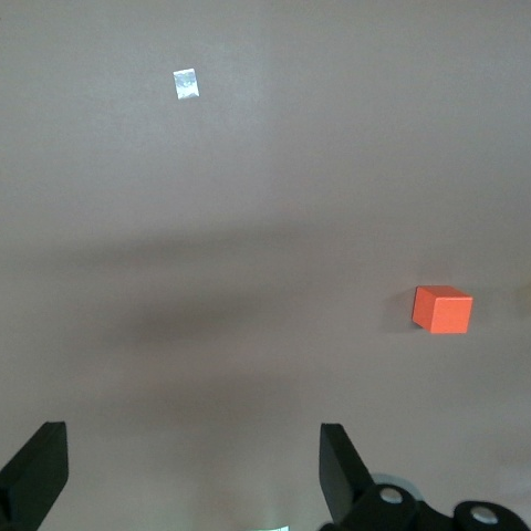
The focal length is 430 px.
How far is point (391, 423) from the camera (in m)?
0.628
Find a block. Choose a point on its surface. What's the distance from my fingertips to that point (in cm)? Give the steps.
Where the fingertips would meet: pixel (195, 432), depth ≈ 16.4 cm
Block: pixel (441, 306), depth ≈ 53.5 cm
Ahead = object depth − fingertip depth = 53.5 − 16.4 = 37.1 cm
Right of the fingertips ≈ 28.6 cm
Down from the fingertips ≈ -1.6 cm
Straight-line distance = √(ahead² + right² + down²) = √(37.1² + 28.6² + (-1.6)²) = 46.9 cm
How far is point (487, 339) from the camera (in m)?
0.607
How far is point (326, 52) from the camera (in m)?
0.486
